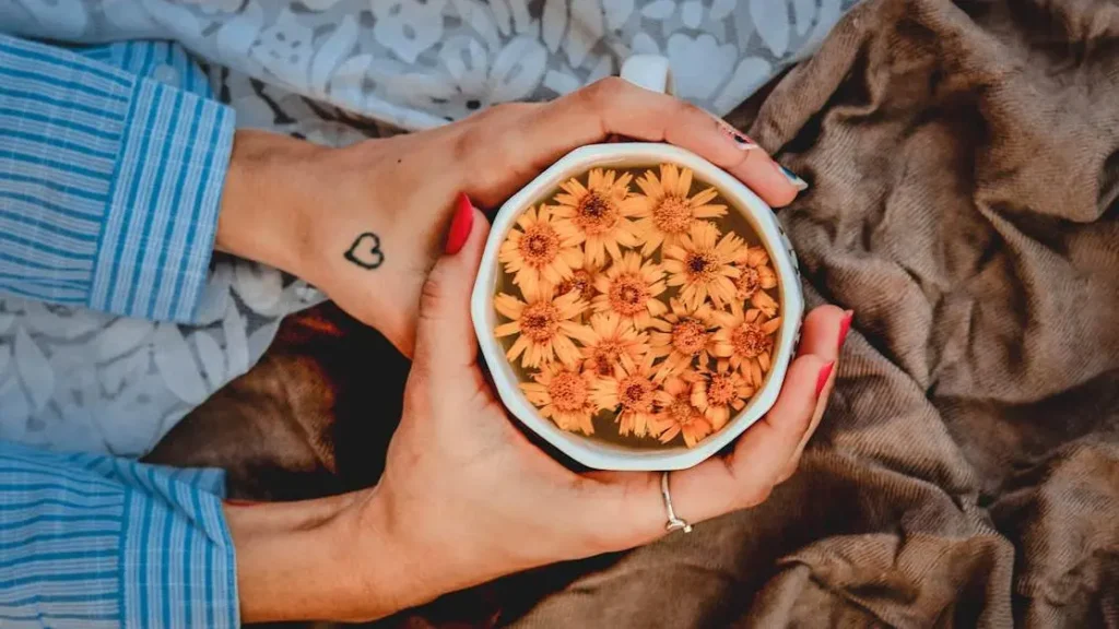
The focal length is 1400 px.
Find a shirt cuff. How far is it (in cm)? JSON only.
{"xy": [162, 204], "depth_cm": 48.7}
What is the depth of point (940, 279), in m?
0.468
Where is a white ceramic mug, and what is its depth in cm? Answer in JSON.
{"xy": [624, 159], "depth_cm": 40.9}
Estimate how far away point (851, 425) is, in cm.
46.3
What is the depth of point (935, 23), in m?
0.457
